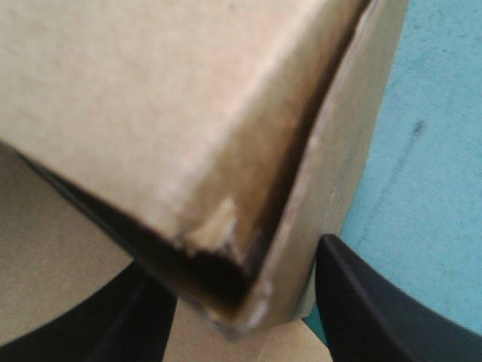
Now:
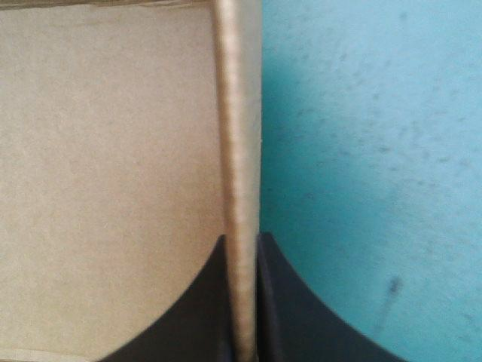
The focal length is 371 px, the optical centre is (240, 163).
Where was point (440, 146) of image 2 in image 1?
[460, 26]
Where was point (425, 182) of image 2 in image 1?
[446, 50]
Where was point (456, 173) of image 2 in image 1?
[471, 45]
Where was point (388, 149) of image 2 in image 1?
[420, 26]
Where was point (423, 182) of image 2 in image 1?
[445, 50]
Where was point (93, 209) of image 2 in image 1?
out of view
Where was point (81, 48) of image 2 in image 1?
out of view
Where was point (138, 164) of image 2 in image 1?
out of view
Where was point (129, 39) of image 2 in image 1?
out of view
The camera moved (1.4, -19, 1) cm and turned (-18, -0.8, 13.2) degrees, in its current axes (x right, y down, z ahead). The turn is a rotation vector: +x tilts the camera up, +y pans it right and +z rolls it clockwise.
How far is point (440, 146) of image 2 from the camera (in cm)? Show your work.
Same point in image 1: (460, 26)
Lens distortion: small
With the camera's turn undone = (460, 26) rotated by (18, 0.8, -13.2) degrees = (456, -195)
Disparity in y = -195 - 146 = -341 px
Pixels from centre = -195 - 163 = -358 px
Depth = (focal length * move down - pixels from centre * move ahead) / disparity = (371 * (-19) - (-358) * 1) / (-341) = (-7049 - (-358)) / (-341) = -6691 / (-341) = 19.6 cm
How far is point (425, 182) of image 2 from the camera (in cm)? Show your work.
Same point in image 1: (446, 50)
Lens distortion: small
With the camera's turn undone = (446, 50) rotated by (18, 0.8, -13.2) degrees = (441, -155)
Disparity in y = -155 - 182 = -337 px
Pixels from centre = -155 - 163 = -318 px
Depth = (focal length * move down - pixels from centre * move ahead) / disparity = (371 * (-19) - (-318) * 1) / (-337) = (-7049 - (-318)) / (-337) = -6731 / (-337) = 20.0 cm
